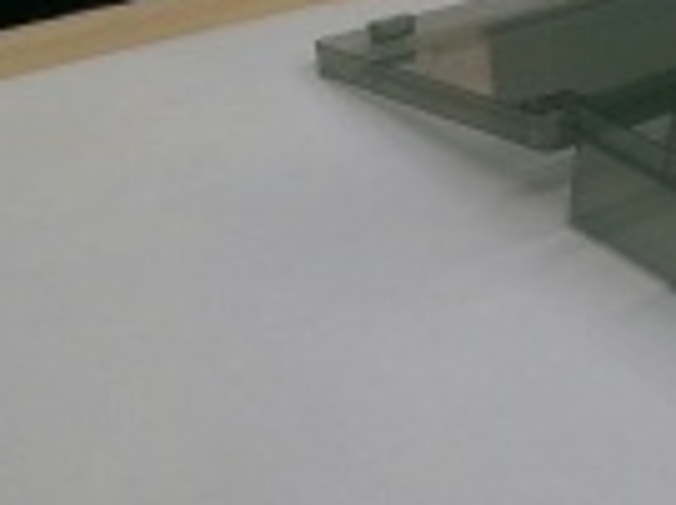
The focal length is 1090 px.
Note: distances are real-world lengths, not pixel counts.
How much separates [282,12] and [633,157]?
234 mm

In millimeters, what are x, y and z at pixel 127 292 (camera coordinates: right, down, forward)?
(-59, 12, 314)

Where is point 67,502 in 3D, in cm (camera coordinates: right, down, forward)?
(-6.1, 5.7, 24.6)

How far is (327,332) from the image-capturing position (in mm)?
297

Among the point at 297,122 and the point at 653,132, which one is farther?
the point at 297,122

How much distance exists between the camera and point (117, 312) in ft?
1.001

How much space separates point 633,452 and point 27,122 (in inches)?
9.67

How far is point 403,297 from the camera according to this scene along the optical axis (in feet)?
1.018

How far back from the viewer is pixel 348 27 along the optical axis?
470mm

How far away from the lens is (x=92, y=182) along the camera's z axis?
36.4 cm

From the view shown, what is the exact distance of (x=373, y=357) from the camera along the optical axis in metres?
0.288

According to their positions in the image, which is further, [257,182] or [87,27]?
[87,27]

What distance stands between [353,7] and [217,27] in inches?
2.61

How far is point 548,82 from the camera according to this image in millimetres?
423

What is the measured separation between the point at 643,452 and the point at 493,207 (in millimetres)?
114

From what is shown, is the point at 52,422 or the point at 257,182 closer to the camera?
the point at 52,422

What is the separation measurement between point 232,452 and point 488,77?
218 mm

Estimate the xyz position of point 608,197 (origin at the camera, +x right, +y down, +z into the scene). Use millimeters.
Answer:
(82, -16, 328)

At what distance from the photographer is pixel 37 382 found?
11.07 inches

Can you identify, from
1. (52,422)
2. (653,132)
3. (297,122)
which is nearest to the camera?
(52,422)

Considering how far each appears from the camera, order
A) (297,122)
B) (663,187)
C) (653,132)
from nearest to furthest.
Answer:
1. (663,187)
2. (653,132)
3. (297,122)

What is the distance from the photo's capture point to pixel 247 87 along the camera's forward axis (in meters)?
0.419

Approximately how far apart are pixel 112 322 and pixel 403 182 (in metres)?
0.111
